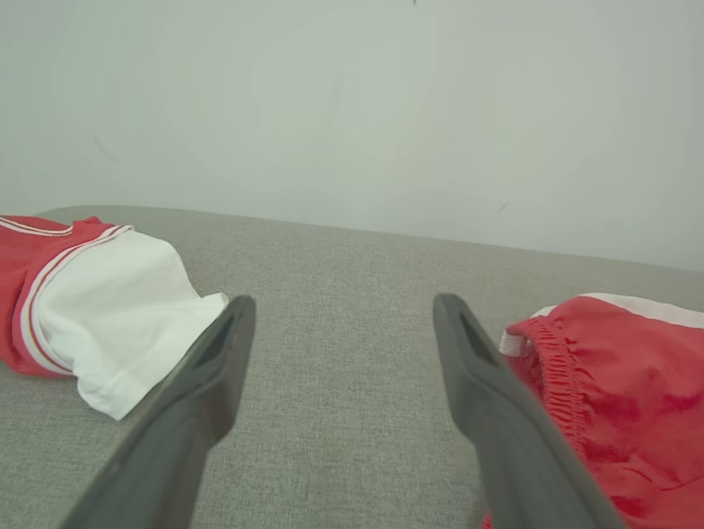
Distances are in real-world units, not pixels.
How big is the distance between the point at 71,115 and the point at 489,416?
0.685m

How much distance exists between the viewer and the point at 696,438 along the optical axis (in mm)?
212

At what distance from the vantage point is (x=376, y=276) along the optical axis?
379mm

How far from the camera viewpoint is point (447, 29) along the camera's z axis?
1.857 ft

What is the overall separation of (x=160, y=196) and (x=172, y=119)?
0.109 meters

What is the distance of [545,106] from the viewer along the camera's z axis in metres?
0.607

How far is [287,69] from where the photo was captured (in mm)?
575

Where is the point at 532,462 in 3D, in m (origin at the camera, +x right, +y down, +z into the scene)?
(0.027, 0.030, 0.064)

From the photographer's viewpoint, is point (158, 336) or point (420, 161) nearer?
point (158, 336)

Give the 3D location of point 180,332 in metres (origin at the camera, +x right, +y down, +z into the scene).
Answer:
(-0.107, 0.043, 0.266)

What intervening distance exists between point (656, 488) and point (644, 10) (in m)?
0.612

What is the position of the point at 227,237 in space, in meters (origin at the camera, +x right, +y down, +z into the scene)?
(-0.121, -0.025, 0.421)

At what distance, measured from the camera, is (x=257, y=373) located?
0.839ft

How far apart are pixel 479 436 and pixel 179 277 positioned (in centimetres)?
25.9

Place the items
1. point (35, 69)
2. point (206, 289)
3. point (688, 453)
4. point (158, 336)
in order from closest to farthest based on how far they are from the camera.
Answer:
point (688, 453) < point (158, 336) < point (206, 289) < point (35, 69)

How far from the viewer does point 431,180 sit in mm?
641

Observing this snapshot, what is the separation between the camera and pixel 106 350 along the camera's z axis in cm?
21.7

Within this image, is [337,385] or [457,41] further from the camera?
[457,41]

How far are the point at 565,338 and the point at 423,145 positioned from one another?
424 millimetres

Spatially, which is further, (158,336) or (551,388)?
(158,336)

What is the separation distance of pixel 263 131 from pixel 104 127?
216mm

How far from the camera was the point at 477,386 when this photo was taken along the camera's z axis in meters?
0.080

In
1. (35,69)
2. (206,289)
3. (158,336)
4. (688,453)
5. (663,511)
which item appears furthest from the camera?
(35,69)
